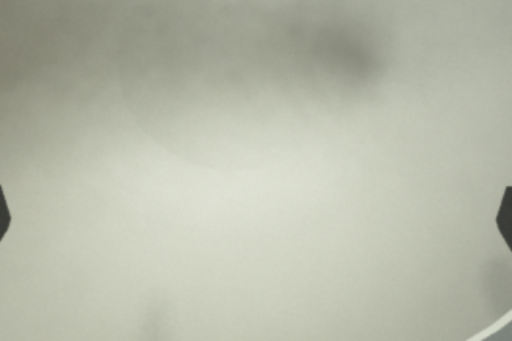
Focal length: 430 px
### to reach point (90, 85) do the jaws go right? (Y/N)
N

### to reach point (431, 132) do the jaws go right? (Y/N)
Y

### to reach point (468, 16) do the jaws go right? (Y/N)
Y

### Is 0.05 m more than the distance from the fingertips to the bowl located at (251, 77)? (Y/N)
N

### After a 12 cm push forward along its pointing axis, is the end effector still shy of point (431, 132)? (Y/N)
N

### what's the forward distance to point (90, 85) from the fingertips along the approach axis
2.4 in

